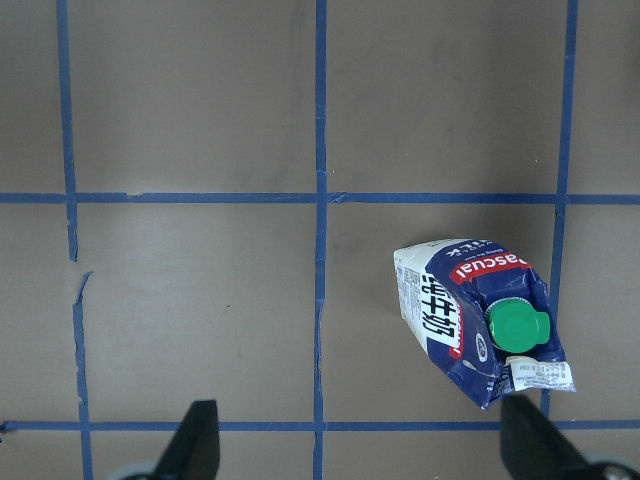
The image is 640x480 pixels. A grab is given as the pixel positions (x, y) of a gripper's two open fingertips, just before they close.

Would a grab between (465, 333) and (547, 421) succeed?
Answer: No

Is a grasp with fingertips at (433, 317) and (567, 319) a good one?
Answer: Yes

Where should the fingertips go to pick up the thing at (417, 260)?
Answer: [[445, 394], [568, 361]]

